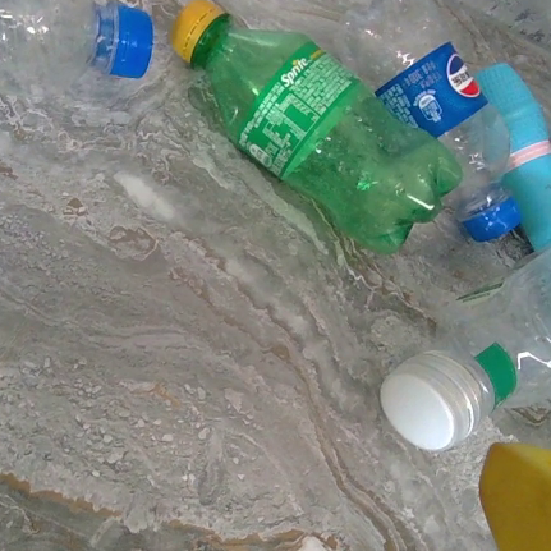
(1) If a tape measure were stretched from the yellow cap near (201, 13) to the green bottle near (297, 111), which way would it unroll in the image, left or right?
Solution: Right
(2) If the picture were mirrored horizontally, on which side of the green bottle near (297, 111) would the yellow cap near (201, 13) show up, left or right?
Solution: Right
(3) Cutting away the image from the top down, is the yellow cap near (201, 13) gone before the green bottle near (297, 111)?
Solution: Yes
